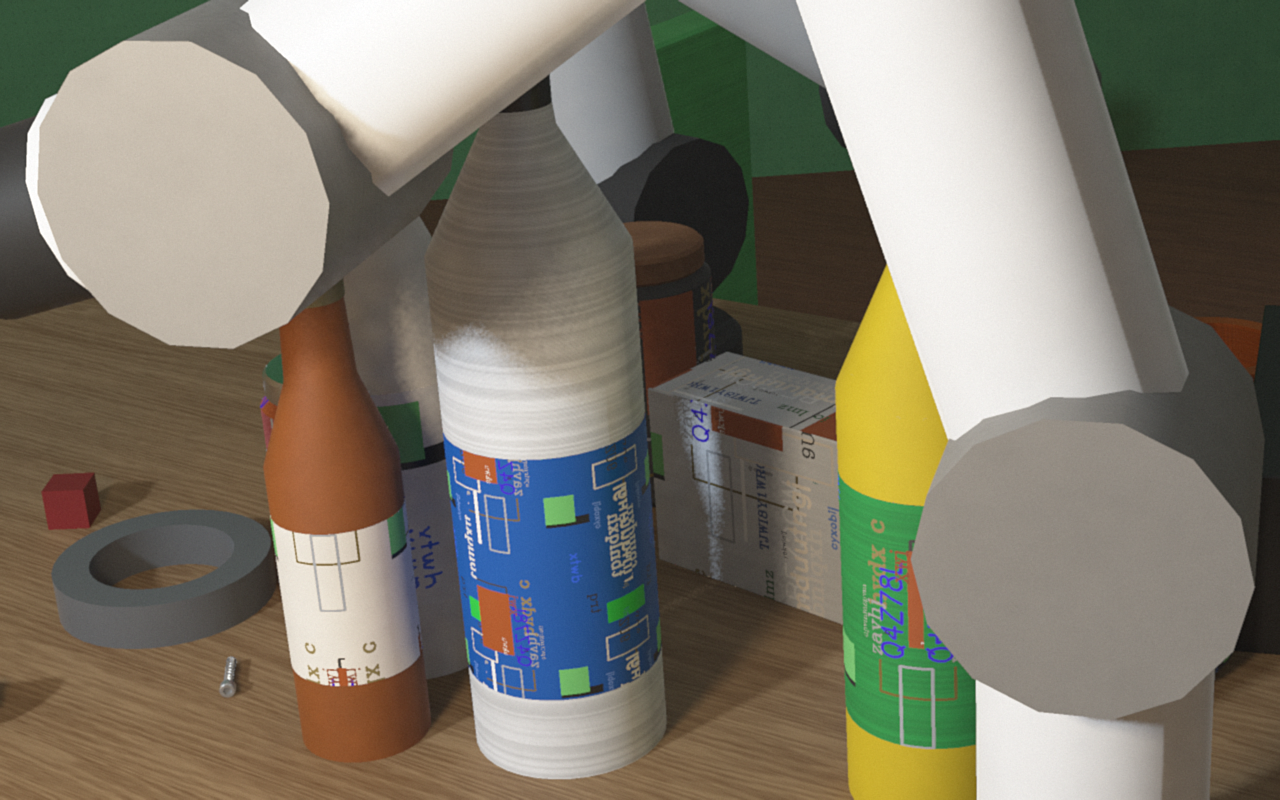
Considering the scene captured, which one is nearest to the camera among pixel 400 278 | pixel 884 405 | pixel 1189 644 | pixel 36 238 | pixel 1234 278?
pixel 1189 644

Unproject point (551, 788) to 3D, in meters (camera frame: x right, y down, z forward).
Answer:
(-0.039, 0.171, 0.937)

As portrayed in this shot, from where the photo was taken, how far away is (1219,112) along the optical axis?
3.90 m

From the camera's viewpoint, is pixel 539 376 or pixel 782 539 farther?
pixel 782 539

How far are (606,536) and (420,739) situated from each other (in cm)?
15.1

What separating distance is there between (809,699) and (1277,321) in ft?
1.17

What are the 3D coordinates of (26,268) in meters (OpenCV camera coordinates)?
(-0.222, -0.048, 0.771)

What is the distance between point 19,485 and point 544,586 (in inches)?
19.91

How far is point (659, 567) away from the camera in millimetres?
1129

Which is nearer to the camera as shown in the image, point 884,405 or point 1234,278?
point 884,405

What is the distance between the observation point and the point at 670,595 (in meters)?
1.10

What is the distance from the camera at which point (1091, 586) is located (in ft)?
2.23

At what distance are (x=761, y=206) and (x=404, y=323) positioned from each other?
9.241ft

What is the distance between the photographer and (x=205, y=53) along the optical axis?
68.2 cm

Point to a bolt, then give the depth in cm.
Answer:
[229, 679], 103.5 cm

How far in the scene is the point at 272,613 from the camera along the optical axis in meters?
1.11

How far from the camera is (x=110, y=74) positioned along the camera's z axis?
69.5cm

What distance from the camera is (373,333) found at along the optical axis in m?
0.97
